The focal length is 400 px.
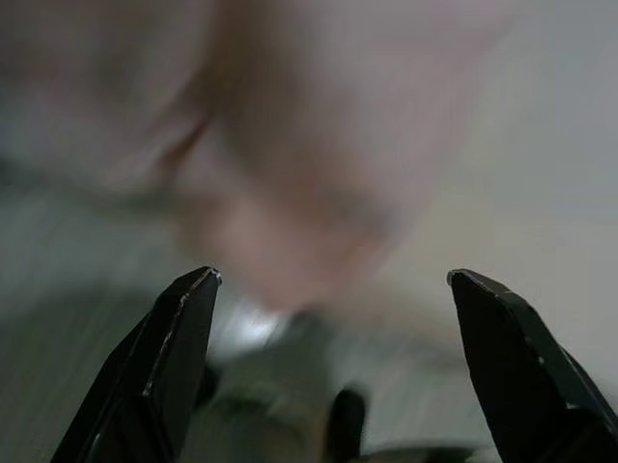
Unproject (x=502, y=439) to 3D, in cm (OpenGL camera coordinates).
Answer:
(4.0, -4.4, -8.2)

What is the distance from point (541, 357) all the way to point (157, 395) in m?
0.070

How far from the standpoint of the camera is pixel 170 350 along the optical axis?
0.075 meters

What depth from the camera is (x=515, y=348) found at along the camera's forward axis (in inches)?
3.09

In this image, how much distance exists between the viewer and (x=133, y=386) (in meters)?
0.067

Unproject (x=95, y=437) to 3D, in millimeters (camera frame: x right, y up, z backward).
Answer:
(-34, -32, -61)

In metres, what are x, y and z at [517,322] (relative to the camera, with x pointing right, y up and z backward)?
(0.041, -0.019, -0.079)

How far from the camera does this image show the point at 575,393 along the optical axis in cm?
6.5

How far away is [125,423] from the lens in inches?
2.55

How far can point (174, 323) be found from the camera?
0.250ft

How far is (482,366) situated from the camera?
0.093m

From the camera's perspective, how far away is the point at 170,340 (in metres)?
0.076

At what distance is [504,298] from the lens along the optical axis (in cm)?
8.6
